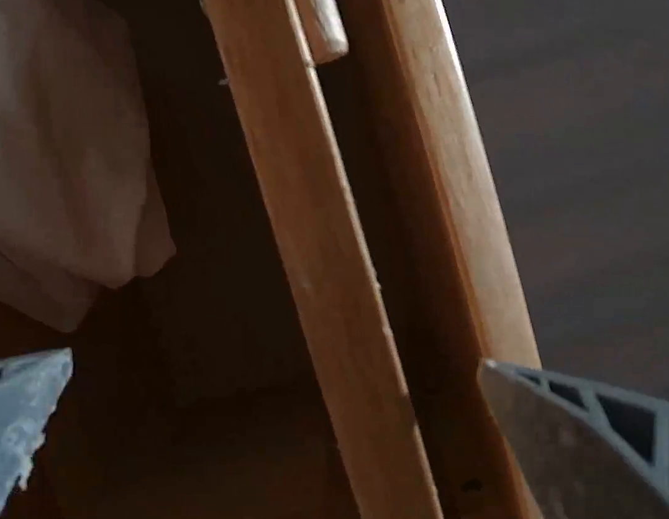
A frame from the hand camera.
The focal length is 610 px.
Input: Looking at this photo, what's the depth of pixel column 571, row 171? Round it. Use a full sentence.
Output: Along the camera's viewing axis, pixel column 571, row 171 is 99 cm out.
Input: Need depth of pixel column 287, row 157 from the camera. Round it. Use a full sentence.
Output: The estimated depth of pixel column 287, row 157 from the camera is 12 cm.
Input: Pixel column 173, row 288 and pixel column 617, row 497: which of them is farther from the lens? Use a full sentence.
Output: As for pixel column 173, row 288 and pixel column 617, row 497, the farther away is pixel column 173, row 288.
Input: Check whether the distance from the camera to pixel column 392, row 363 is below 18 cm. (Y/N)
Output: Y
